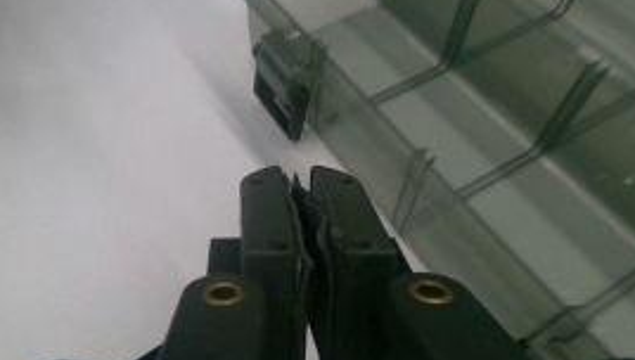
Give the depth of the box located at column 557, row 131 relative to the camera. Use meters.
about 0.178 meters
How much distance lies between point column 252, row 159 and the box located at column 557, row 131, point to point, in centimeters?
about 10.1 centimeters
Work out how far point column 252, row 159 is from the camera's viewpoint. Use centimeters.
about 18.1 centimeters
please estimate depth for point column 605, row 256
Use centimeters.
about 16.9 centimeters
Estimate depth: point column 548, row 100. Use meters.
about 0.176 meters
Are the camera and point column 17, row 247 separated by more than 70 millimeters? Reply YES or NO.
YES
